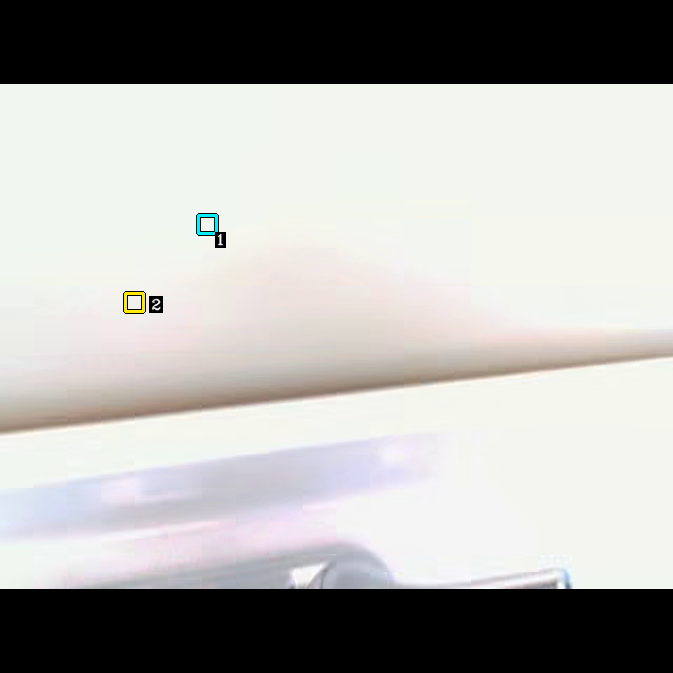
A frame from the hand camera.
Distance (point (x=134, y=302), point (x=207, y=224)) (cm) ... 4.7
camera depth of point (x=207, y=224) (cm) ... 26.7
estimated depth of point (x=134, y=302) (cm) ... 27.3
